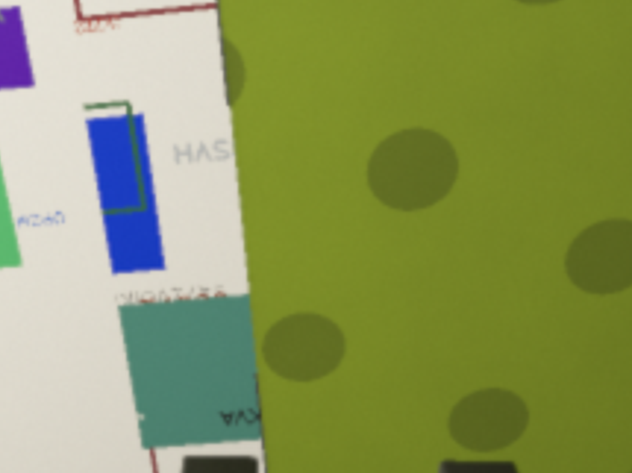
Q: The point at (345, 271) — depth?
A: 30.6cm, roughly.
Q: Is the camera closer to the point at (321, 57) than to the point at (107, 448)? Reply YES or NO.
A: YES
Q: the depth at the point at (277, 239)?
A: The camera is 30.0cm from the point at (277, 239).
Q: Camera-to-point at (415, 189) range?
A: Roughly 29.6cm.
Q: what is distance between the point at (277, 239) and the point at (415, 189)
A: Estimated: 3.8cm.
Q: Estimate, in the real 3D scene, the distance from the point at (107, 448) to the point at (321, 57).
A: roughly 13.2cm
